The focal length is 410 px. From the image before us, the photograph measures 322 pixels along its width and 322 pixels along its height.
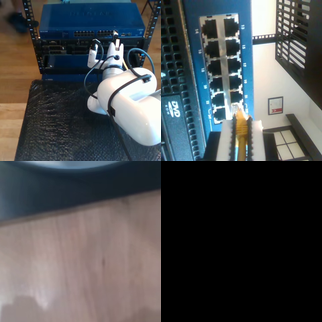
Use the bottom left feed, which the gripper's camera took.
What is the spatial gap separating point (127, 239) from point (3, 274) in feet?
0.175

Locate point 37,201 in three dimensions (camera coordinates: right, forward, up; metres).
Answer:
(-0.018, 0.169, 0.016)

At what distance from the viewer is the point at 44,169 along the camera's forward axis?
15.7 cm

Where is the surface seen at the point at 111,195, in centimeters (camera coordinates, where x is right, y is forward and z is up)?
(1.3, 16.5, 1.9)

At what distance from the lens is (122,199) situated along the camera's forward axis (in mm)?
171

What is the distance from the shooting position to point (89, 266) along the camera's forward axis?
17.1cm

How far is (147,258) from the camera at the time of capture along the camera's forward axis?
0.170 meters

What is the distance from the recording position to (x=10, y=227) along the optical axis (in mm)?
173

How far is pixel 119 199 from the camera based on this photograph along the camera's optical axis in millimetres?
171

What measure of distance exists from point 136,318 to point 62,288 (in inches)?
1.31

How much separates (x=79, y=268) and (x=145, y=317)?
0.034 metres

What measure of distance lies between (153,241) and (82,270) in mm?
32

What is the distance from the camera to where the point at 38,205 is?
169mm

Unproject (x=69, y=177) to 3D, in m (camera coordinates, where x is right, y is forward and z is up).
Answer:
(-0.004, 0.156, 0.024)

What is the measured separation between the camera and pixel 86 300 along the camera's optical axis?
6.75 inches

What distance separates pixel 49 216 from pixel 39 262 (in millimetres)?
20

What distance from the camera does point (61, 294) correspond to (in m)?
0.172

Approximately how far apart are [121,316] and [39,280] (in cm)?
3.7
